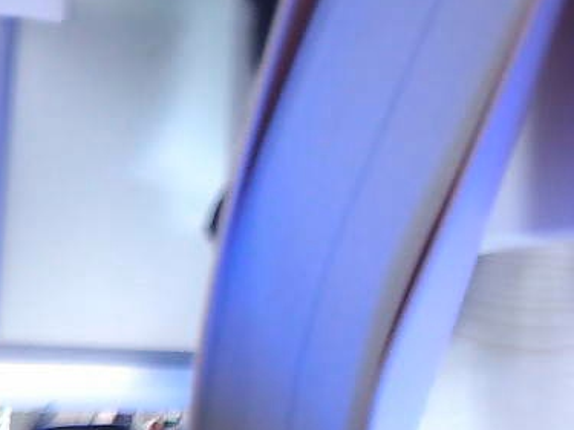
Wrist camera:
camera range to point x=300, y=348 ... 8 centimetres
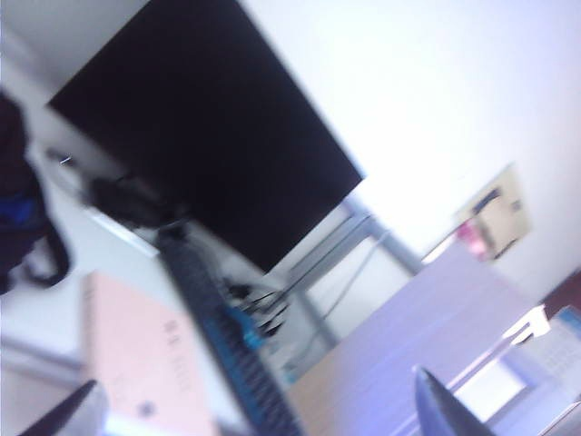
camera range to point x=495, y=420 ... 72 centimetres
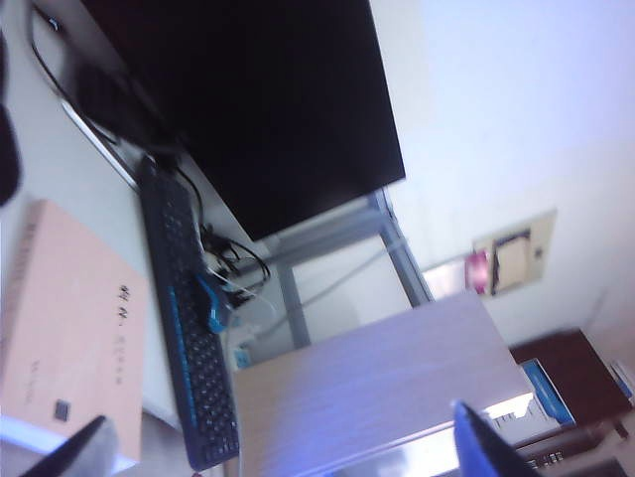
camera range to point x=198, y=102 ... 63 centimetres
